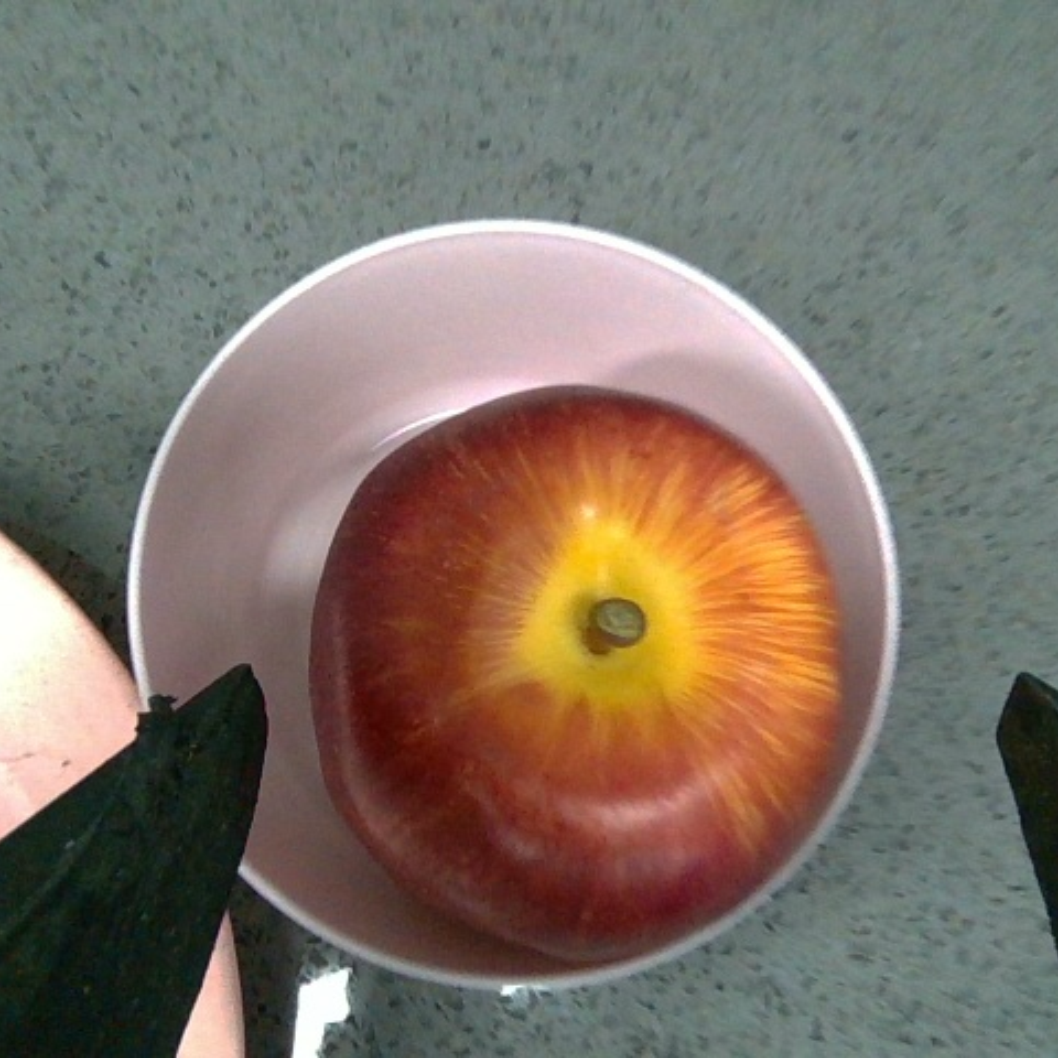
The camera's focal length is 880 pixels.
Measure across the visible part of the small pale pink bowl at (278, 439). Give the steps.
Physical span ≈ 11.1 cm
Edge pixels: (334, 262), (706, 940)
Span in pixels = √((706 - 334)² + (940 - 262)²) = 773 px
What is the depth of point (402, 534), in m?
0.108
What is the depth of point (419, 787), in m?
0.101
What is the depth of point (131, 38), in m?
0.194
